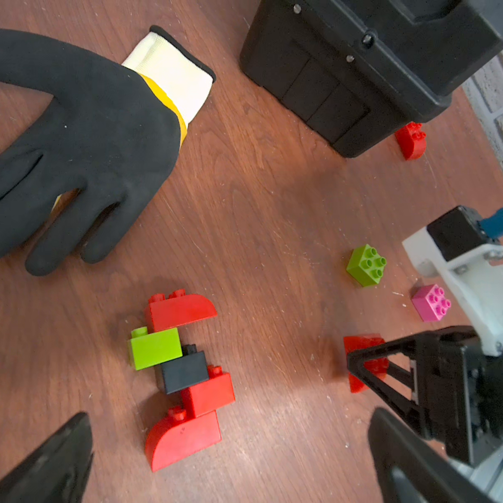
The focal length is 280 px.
**Question:** Which of these two is further from the camera: the glove @ column 101, row 145, the lime green brick @ column 366, row 264?
**Answer:** The lime green brick lies farther out.

